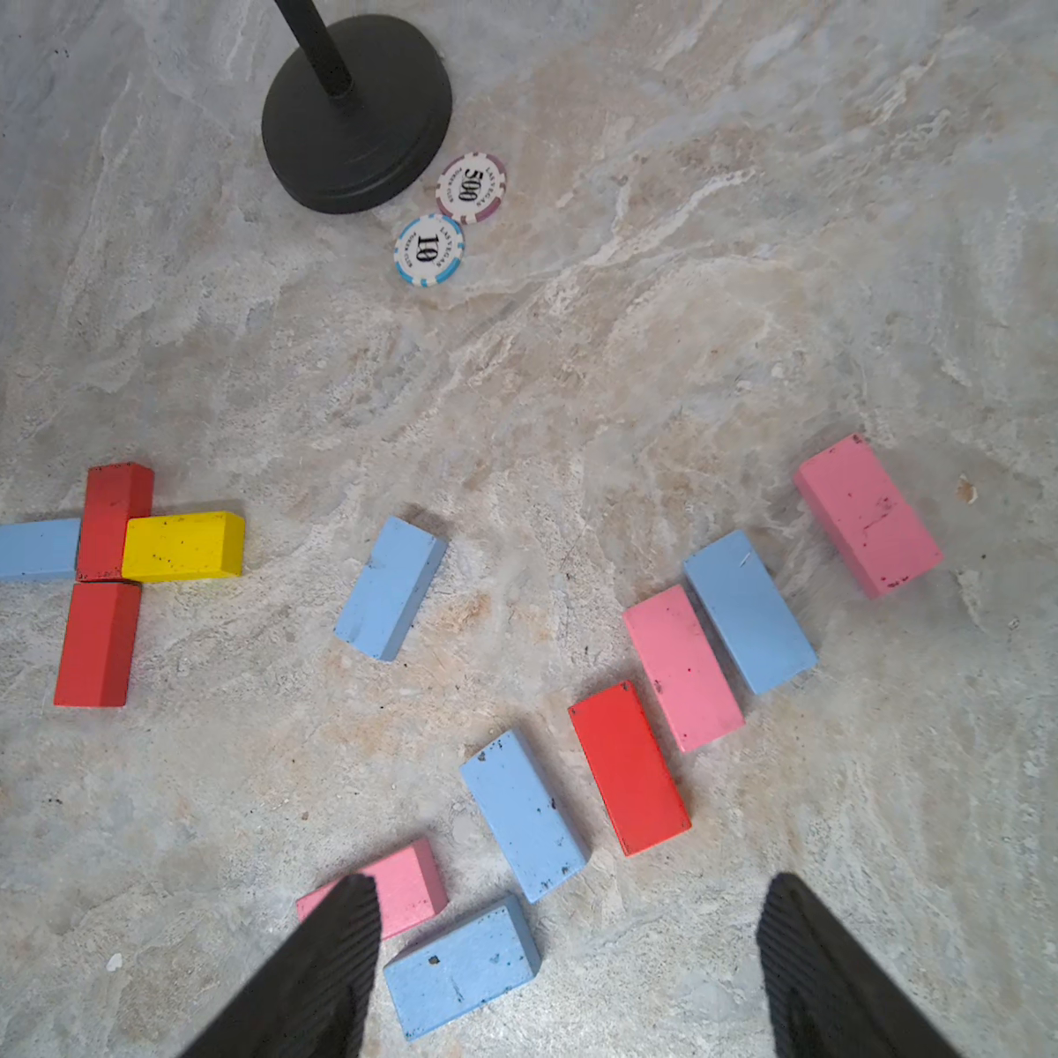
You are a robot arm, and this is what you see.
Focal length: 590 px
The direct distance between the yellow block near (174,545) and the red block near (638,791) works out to 0.262 m.
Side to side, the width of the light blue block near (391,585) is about 0.032 m.
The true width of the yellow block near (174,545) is 0.032 m.
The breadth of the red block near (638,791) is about 0.029 m.
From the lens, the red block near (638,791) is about 0.244 m away.
